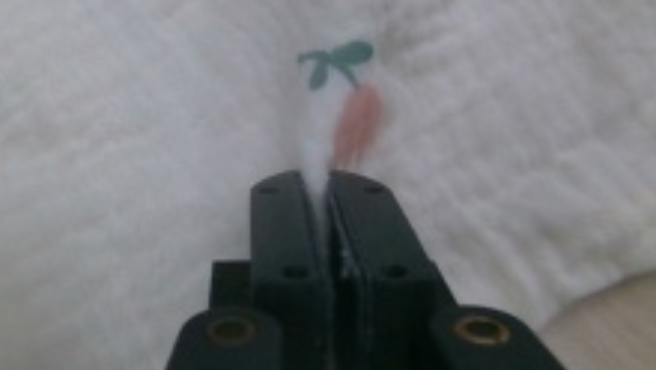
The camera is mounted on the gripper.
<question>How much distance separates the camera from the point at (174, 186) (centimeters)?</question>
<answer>14.8 cm</answer>
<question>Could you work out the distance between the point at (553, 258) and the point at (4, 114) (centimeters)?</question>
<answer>12.9 cm</answer>
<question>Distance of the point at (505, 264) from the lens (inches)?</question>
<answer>5.0 in</answer>
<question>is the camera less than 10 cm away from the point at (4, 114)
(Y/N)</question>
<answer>N</answer>
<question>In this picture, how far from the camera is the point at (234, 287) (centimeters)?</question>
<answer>8.5 cm</answer>
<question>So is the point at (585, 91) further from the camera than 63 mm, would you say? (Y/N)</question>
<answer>Y</answer>
